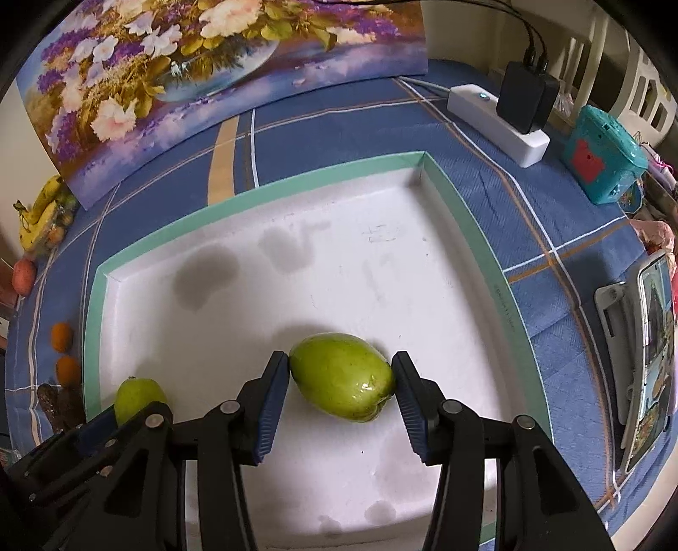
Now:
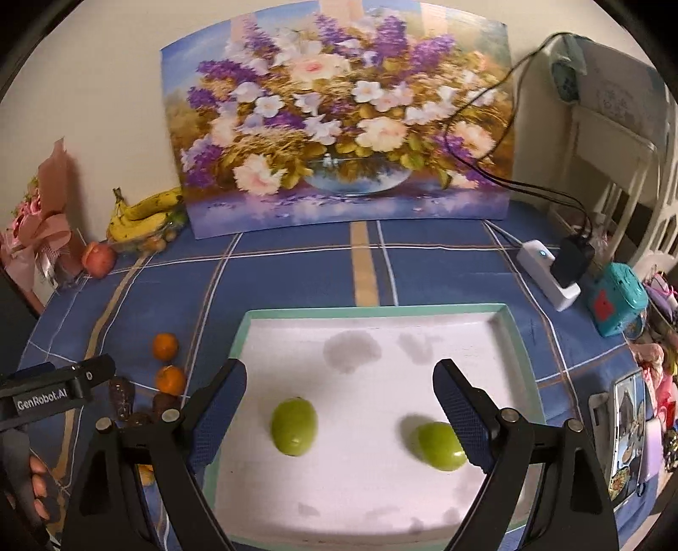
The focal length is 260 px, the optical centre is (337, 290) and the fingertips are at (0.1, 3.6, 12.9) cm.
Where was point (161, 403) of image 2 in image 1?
[64, 399]
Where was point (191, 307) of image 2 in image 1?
[77, 285]
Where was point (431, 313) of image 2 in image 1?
[308, 188]
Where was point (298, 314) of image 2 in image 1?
[140, 248]
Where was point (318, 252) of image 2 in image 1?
[180, 168]
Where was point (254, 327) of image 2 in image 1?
[111, 284]
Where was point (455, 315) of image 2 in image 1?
[348, 184]
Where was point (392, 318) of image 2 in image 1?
[251, 211]
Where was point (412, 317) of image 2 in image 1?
[279, 201]
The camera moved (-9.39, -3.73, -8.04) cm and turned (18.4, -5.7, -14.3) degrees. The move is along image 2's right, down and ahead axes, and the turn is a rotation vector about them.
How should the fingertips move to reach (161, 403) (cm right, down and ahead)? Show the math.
Same point in image 1: (64, 399)
Lens distortion: too large to triangulate
Depth ≈ 19.6 cm
Right of the camera ≈ -17.4 cm
Down from the camera ≈ 11.1 cm
From the fingertips = (right, down, depth) − fingertips = (-17.4, 11.1, 19.6) − (0.1, 3.6, 12.9) = (-17.5, 7.5, 6.7) cm
Would closing now pinch that exact spot? no
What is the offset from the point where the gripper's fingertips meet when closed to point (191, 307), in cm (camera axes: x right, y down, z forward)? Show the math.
Same point in image 1: (77, 285)
Lens distortion: too large to triangulate
Depth ≈ 30.9 cm
Right of the camera ≈ -19.6 cm
Down from the camera ≈ 2.2 cm
From the fingertips = (right, down, depth) − fingertips = (-19.6, 2.2, 30.9) − (0.1, 3.6, 12.9) = (-19.7, -1.4, 18.0) cm
Would closing now pinch that exact spot? no
